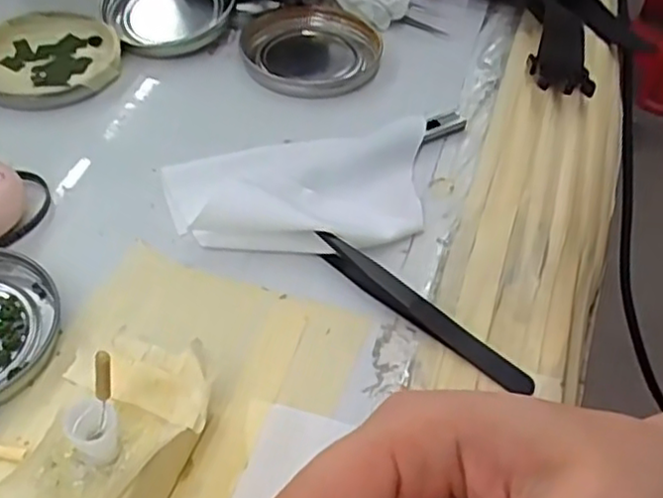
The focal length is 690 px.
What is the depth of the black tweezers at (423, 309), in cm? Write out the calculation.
Edge pixels: (318, 235), (533, 393)
True span across the view ≈ 10.6 cm
Apparent span = √((533 − 318)² + (393 − 235)²) = 267 px
Distance from the camera = focal length × true span ÷ apparent span = 690 × 10.6 ÷ 267 = 27.4 cm
